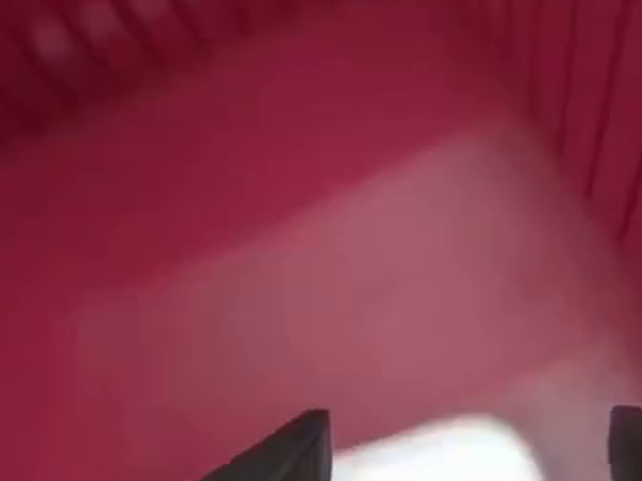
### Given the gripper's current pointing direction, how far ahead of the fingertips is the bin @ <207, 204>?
Approx. 0.304 metres.

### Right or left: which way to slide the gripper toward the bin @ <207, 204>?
Pretty sure it's left.

